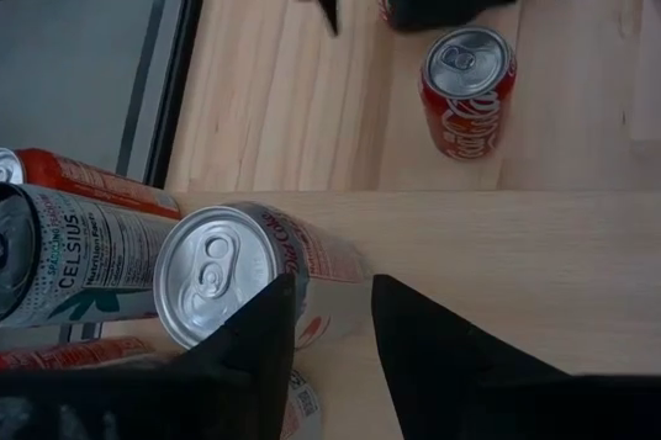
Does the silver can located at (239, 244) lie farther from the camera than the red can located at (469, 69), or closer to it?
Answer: closer
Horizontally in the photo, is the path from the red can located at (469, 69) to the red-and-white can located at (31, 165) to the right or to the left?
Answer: left
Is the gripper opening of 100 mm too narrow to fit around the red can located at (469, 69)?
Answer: no
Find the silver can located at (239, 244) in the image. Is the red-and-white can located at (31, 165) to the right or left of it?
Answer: left
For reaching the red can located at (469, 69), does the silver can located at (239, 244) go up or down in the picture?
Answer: up
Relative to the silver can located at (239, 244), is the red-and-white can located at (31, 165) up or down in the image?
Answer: up
